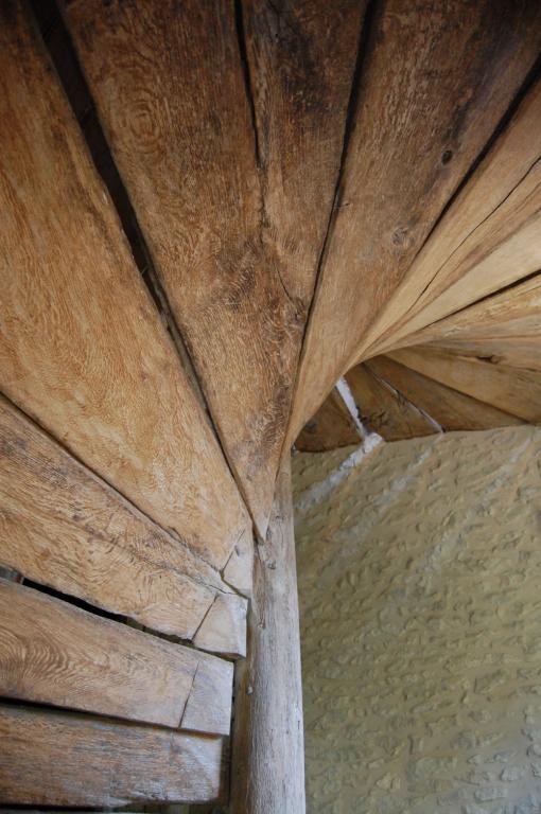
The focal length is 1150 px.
Comparing point 491,140 and point 185,20, the smaller distance from the camera belongs to point 185,20.
Seen from the camera, the wooden post at 273,677 lies at a depth of 293 centimetres.
The range from the camera to point 312,311 is 287 centimetres.
The camera is separated from point 36,653 by 236 centimetres.
